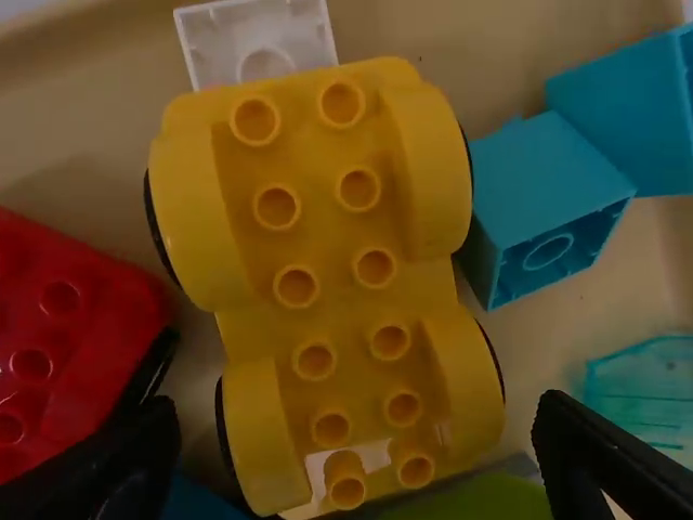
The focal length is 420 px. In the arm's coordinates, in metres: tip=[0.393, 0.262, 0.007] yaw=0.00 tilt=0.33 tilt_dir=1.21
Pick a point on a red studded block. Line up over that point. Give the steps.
Red studded block: at (65, 336)
Going straight down, the gripper lands at: (357, 417)
Error right in the image ≈ -0.063 m
Error up in the image ≈ 0.020 m
Image right, in the arm's axes = (cos(yaw), sin(yaw)) = (cos(0.00), sin(0.00)) = (1.000, 0.000)
Image up, in the arm's axes = (-sin(yaw), cos(yaw)) = (0.000, 1.000)
Move = error right × image right + error up × image up = -0.063 × (1.000, 0.000) + 0.020 × (0.000, 1.000) = (-0.063, 0.020) m
Target = tip + move = (0.393, 0.262) + (-0.063, 0.020) = (0.330, 0.282) m
Length of the move = √((-0.063)² + 0.020²) = 0.066 m
Lined up before moving (within 0.02 m)? 0.066 ≥ 0.02, so no
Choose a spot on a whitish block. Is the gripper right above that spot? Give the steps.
Whitish block: at (255, 42)
Going straight down, the gripper lands at: (357, 417)
Error right in the image ≈ -0.021 m
Error up in the image ≈ 0.082 m
Image right, in the arm's axes = (cos(yaw), sin(yaw)) = (cos(0.00), sin(0.00)) = (1.000, 0.000)
Image up, in the arm's axes = (-sin(yaw), cos(yaw)) = (0.000, 1.000)
Move = error right × image right + error up × image up = -0.021 × (1.000, 0.000) + 0.082 × (0.000, 1.000) = (-0.021, 0.082) m
Target = tip + move = (0.393, 0.262) + (-0.021, 0.082) = (0.372, 0.344) m
Length of the move = √((-0.021)² + 0.082²) = 0.085 m
Lined up (within 0.02 m)? 0.085 ≥ 0.02, so no
